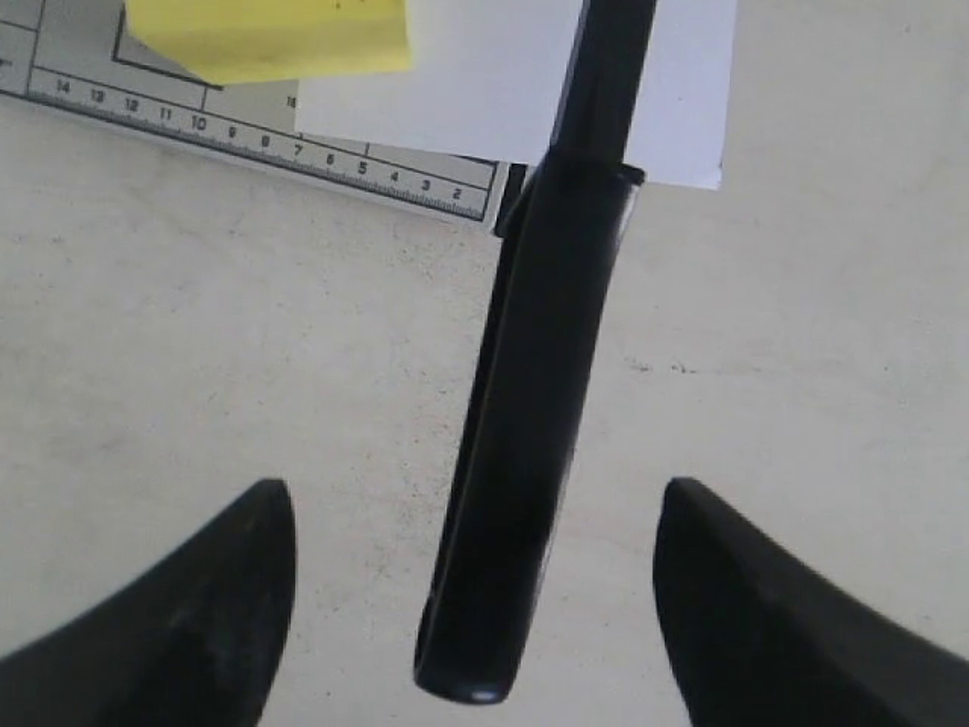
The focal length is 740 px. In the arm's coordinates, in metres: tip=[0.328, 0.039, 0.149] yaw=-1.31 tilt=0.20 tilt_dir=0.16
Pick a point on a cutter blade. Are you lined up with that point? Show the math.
Cutter blade: at (523, 456)
Spot straight below the gripper: (478, 529)
Error right in the image ≈ 0.004 m
Error up in the image ≈ 0.020 m
Image right, in the arm's axes = (cos(yaw), sin(yaw)) = (cos(-1.31), sin(-1.31)) = (0.258, -0.966)
Image up, in the arm's axes = (-sin(yaw), cos(yaw)) = (0.966, 0.258)
Move = error right · image right + error up · image up = 0.004 · (0.258, -0.966) + 0.020 · (0.966, 0.258) = (0.020, 0.001) m
New position = tip + move = (0.328, 0.039) + (0.020, 0.001) = (0.348, 0.040) m
Distance to move = √(0.020² + 0.001²) = 0.02002 m
Lined up (within 0.02 m)? 0.02002 ≥ 0.02, so no
